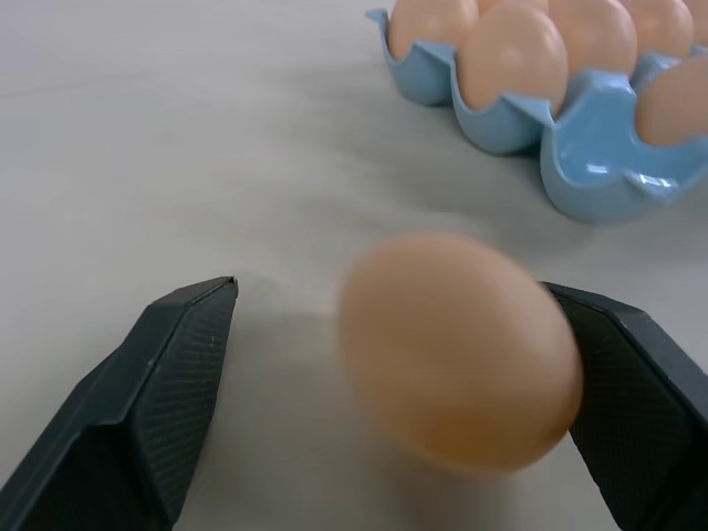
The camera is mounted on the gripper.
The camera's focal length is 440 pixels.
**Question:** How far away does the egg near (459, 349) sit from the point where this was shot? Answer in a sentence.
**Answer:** It's roughly 67 millimetres from the lens.

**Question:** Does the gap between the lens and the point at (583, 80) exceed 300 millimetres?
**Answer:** No

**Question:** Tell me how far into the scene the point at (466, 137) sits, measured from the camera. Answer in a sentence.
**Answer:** Its depth is about 186 millimetres.

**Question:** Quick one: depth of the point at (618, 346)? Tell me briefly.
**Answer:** Depth: 69 millimetres.

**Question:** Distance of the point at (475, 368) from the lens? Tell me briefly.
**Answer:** Around 66 millimetres.

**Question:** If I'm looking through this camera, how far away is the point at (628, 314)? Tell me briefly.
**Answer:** About 73 millimetres from the camera.

